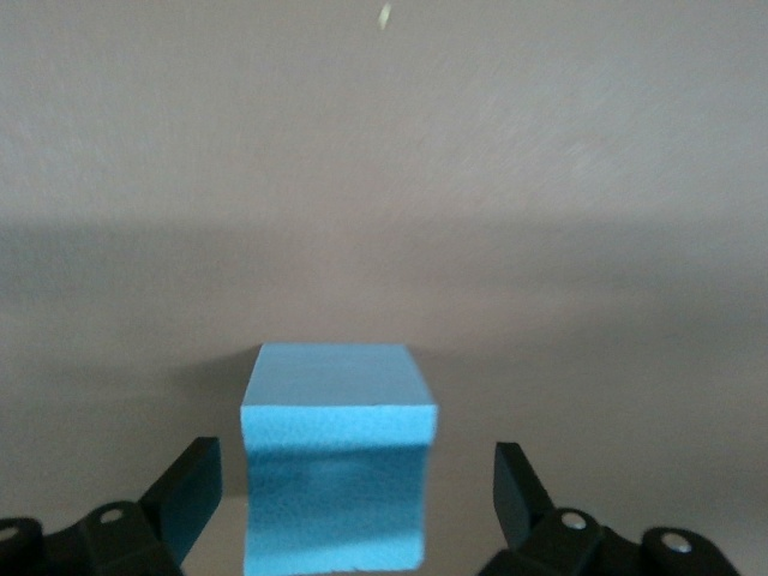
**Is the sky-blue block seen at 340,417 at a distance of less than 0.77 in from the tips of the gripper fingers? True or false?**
false

